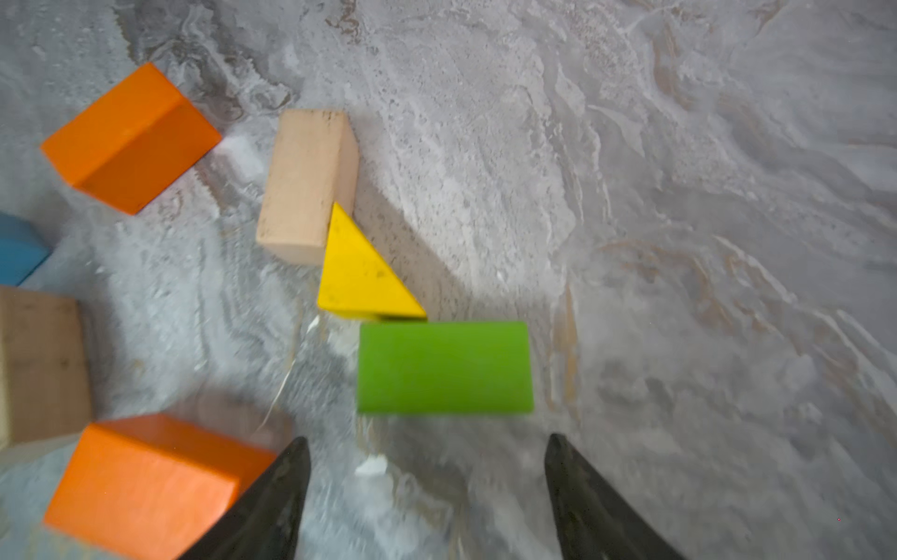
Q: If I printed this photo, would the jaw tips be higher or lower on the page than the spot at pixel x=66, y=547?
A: higher
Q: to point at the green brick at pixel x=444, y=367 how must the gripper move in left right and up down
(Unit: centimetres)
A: 0.4 to the right, 1.3 up
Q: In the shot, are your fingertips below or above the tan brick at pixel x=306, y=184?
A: below
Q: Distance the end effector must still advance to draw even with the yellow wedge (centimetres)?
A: 4.5
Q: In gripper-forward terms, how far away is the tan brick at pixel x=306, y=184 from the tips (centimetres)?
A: 6.8
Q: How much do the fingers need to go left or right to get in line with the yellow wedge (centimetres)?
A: 2.9 to the left
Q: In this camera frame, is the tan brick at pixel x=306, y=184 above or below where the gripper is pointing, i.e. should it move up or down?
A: up
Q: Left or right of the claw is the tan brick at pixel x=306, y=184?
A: left
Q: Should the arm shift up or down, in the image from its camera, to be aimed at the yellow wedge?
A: up
